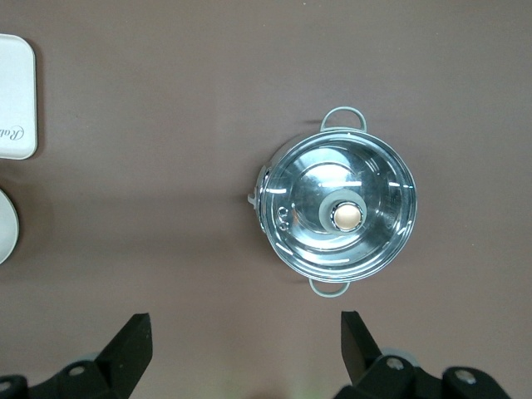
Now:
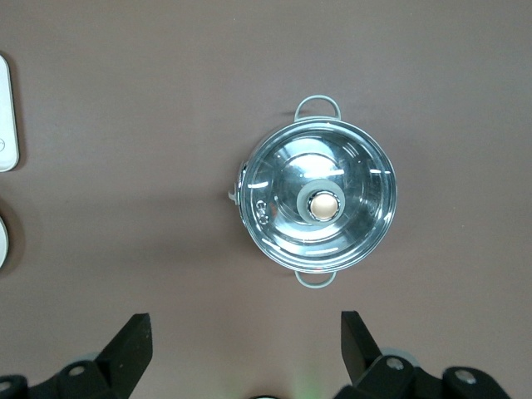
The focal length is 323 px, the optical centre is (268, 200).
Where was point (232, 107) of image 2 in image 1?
[255, 111]
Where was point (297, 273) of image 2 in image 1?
[311, 281]
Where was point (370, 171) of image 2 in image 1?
[389, 184]
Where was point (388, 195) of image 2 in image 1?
[407, 210]
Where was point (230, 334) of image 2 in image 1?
[235, 338]
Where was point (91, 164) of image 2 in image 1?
[109, 158]
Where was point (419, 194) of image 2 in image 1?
[433, 210]
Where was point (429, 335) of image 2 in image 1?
[432, 350]
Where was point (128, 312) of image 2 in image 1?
[131, 313]
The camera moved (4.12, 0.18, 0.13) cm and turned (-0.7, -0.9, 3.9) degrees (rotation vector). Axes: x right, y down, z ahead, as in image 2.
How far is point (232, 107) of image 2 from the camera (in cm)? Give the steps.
Same point in image 1: (255, 111)
Lens distortion: small
With the camera's turn undone = (255, 111) rotated by (0.7, 0.9, -3.9) degrees = (254, 108)
Parallax in x = 254 - 232 = 22 px
Pixels from centre = 254 - 268 = -14 px
Depth = (focal length · move right - pixels from centre · move ahead) / parallax = (323 · 4.12 - (-14) · 0.13) / 22 = (1330.76 - (-1.82)) / 22 = 1332.58 / 22 = 60.6 cm
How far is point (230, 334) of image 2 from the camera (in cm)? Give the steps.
Same point in image 1: (235, 338)
Lens distortion: small
With the camera's turn undone = (235, 338) rotated by (0.7, 0.9, -3.9) degrees = (250, 335)
Parallax in x = 250 - 230 = 20 px
Pixels from centre = 250 - 268 = -18 px
Depth = (focal length · move right - pixels from centre · move ahead) / parallax = (323 · 4.12 - (-18) · 0.13) / 20 = (1330.76 - (-2.34)) / 20 = 1333.1 / 20 = 66.7 cm
